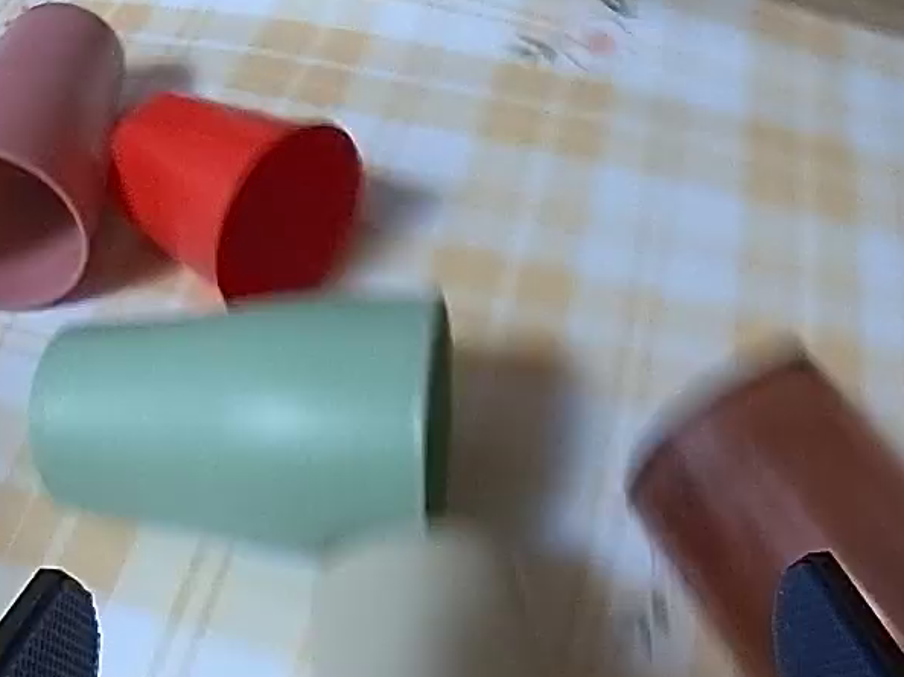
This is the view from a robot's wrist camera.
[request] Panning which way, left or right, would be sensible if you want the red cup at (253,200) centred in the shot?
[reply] left
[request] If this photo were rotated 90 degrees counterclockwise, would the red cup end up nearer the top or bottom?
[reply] bottom
